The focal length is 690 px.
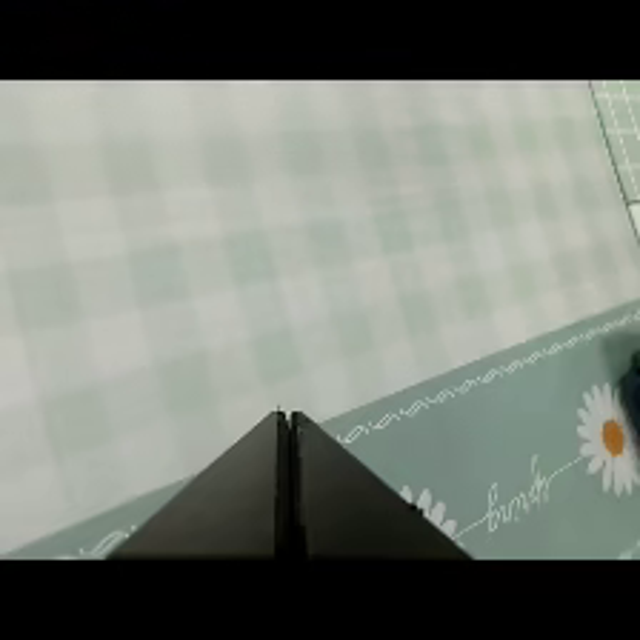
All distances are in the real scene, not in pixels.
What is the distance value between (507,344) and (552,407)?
0.083 m

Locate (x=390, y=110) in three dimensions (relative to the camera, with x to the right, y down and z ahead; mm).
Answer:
(85, -205, 637)

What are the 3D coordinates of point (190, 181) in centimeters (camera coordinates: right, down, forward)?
(-7.9, -11.0, 50.4)

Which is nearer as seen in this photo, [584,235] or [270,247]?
[270,247]

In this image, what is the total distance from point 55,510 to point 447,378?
348mm

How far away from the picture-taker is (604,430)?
71.9cm

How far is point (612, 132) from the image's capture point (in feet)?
2.764

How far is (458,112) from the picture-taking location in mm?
690

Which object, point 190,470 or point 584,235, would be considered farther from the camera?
point 584,235

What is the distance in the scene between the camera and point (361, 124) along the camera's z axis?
61.2 centimetres

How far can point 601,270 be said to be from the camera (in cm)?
77.5

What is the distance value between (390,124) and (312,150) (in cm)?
10.0

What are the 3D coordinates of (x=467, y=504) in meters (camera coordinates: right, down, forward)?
(0.146, 0.150, 0.594)

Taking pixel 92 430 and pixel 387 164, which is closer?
pixel 92 430

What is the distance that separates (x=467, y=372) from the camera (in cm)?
62.6

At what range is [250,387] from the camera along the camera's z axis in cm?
50.0

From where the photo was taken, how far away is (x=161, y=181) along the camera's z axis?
491 mm

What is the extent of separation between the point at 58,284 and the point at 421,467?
1.063ft

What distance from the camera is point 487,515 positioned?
604 mm

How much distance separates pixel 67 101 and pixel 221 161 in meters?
0.117

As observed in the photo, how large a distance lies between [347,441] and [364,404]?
0.115ft
